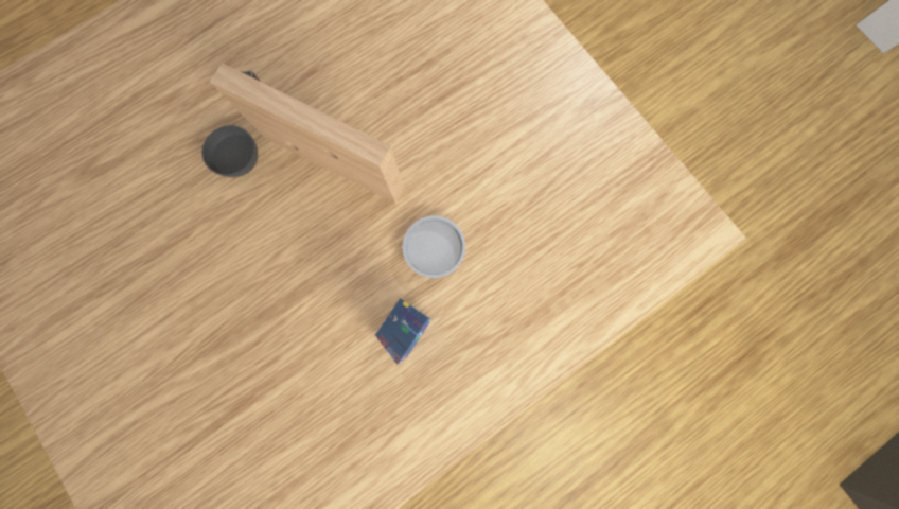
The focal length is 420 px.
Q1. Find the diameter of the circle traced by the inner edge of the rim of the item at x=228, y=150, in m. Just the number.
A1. 0.057

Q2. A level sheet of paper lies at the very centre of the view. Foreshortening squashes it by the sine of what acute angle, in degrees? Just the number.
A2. 80

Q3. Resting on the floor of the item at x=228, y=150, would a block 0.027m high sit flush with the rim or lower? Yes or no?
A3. No

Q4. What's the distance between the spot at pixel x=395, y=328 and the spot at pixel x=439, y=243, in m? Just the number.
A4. 0.110

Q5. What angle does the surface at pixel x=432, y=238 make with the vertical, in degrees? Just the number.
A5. 90

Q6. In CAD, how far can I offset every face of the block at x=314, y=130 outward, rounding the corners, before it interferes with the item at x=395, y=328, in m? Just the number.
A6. 0.109

